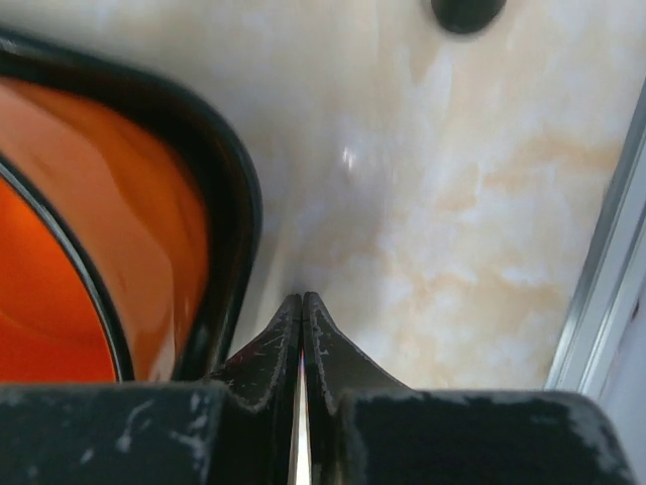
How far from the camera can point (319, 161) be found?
0.14m

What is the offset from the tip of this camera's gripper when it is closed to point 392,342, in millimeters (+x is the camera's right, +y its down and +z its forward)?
(32, 14, 10)

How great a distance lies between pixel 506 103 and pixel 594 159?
37 millimetres

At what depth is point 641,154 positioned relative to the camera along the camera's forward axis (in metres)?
0.15

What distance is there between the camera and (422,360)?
0.530ft

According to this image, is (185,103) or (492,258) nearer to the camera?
(185,103)

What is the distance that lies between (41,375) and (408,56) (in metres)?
0.16

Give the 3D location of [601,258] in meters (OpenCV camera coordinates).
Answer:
(0.103, 0.006, 0.162)

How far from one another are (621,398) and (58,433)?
258mm

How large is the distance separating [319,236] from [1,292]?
10.9 centimetres

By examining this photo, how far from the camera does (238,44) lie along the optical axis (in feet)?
0.42

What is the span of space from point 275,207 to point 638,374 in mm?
195

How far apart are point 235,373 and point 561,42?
0.444ft

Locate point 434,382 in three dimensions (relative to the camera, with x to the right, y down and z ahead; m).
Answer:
(0.042, 0.053, 0.164)

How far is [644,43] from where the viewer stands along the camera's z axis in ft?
0.45

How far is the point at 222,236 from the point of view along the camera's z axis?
0.469ft

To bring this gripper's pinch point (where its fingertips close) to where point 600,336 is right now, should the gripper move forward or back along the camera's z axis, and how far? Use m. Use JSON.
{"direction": "forward", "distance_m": 0.051}

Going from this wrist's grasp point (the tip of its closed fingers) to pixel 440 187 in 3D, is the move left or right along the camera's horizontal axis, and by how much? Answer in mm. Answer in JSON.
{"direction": "right", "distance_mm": 46}

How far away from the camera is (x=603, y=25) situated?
0.14m

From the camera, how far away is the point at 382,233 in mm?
147

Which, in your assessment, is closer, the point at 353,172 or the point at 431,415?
the point at 431,415

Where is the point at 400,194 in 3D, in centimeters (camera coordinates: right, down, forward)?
(2.5, -1.6, 14.4)

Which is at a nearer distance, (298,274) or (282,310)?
(282,310)

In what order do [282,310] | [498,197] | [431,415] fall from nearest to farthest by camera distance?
1. [431,415]
2. [282,310]
3. [498,197]

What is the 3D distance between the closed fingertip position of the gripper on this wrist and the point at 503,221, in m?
0.07

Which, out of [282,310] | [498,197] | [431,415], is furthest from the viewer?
[498,197]

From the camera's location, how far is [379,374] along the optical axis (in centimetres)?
8.1
